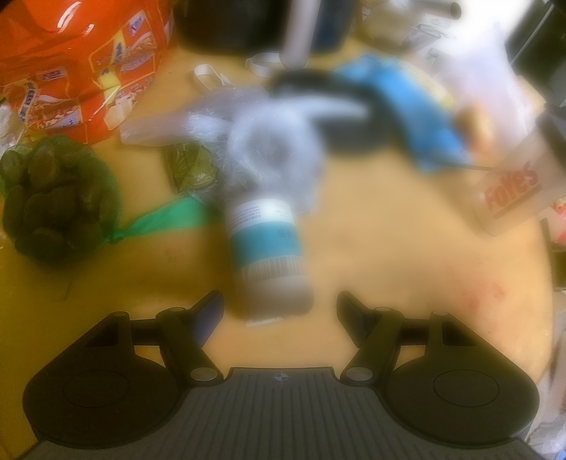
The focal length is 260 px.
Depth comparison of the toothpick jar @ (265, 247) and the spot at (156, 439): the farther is the toothpick jar @ (265, 247).
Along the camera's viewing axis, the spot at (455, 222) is 26 cm out.
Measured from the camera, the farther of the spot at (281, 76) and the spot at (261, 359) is the spot at (281, 76).
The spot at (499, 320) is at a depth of 22 cm.
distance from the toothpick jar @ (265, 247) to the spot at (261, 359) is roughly 8 cm
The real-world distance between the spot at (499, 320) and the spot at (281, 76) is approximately 39 cm.
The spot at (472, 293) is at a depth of 23 cm.
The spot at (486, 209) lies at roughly 23 cm from the camera.
